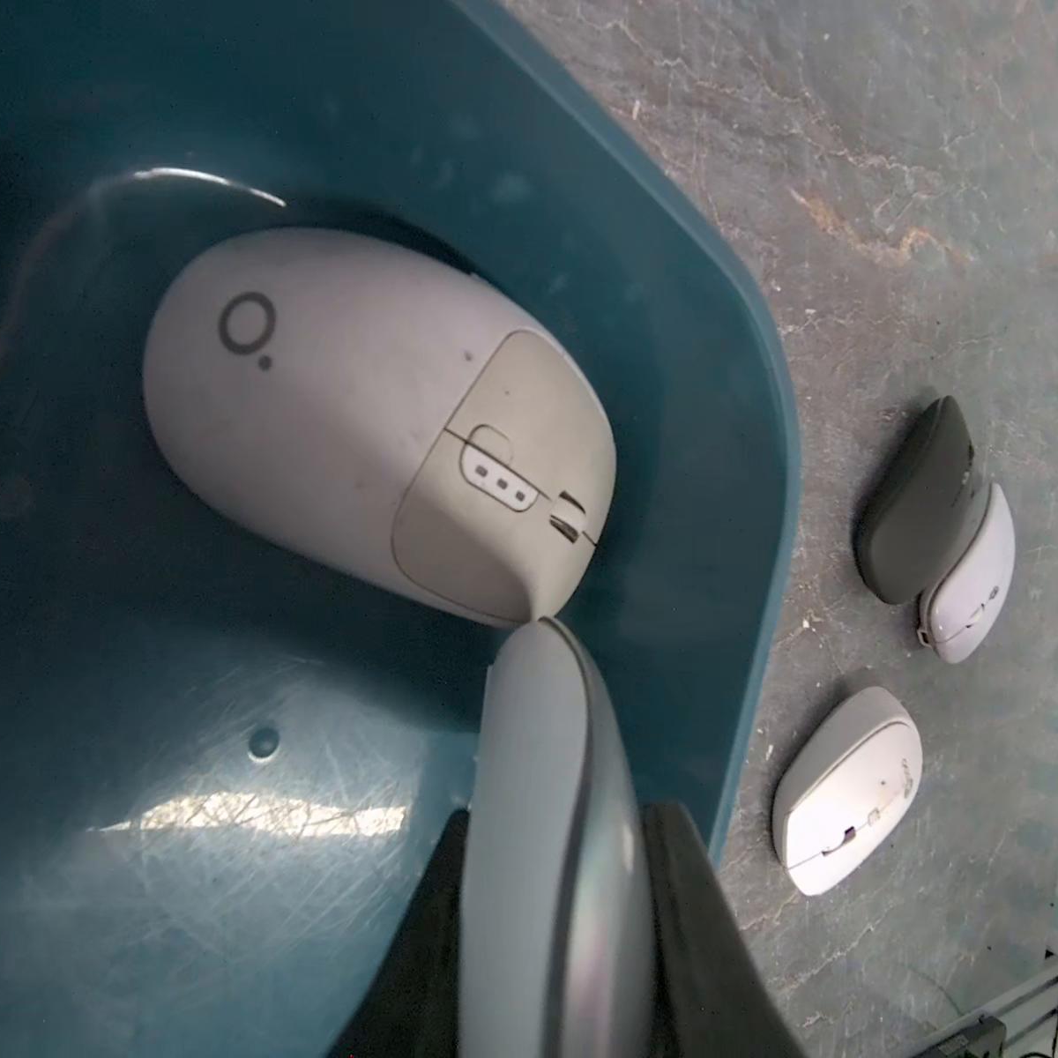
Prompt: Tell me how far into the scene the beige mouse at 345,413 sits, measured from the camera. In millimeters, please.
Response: Maybe 104 millimeters.

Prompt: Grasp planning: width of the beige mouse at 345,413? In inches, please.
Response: Best guess: 2.3 inches.

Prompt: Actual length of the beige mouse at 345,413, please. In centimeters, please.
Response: My estimate is 9.7 centimeters.

